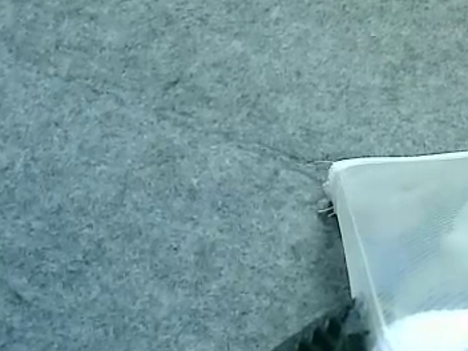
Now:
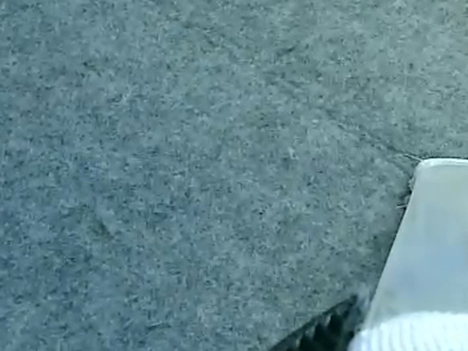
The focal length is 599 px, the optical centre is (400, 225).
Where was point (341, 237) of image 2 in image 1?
[259, 254]
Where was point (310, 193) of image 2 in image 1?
[221, 218]
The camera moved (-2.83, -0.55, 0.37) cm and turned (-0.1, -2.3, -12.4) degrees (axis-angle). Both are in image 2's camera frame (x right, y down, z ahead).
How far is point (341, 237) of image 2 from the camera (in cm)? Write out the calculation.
Same point in image 1: (259, 254)
Lens distortion: small
Without the rotation = (259, 254) rotated by (0.1, 2.3, 12.4) degrees = (281, 225)
Parallax in x = 281 - 341 = -60 px
Pixels from centre = 281 - 400 = -119 px
Depth = (focal length · move right - pixels from centre · move ahead) / parallax = (599 · (-2.83) - (-119) · 0.37) / (-60) = (-1695.17 - (-44.03)) / (-60) = -1651.14 / (-60) = 27.5 cm
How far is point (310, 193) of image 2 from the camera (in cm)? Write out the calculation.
Same point in image 1: (221, 218)
Lens distortion: small
Without the rotation = (221, 218) rotated by (0.1, 2.3, 12.4) degrees = (252, 182)
Parallax in x = 252 - 310 = -58 px
Pixels from centre = 252 - 400 = -148 px
Depth = (focal length · move right - pixels from centre · move ahead) / parallax = (599 · (-2.83) - (-148) · 0.37) / (-58) = (-1695.17 - (-54.76)) / (-58) = -1640.41 / (-58) = 28.3 cm
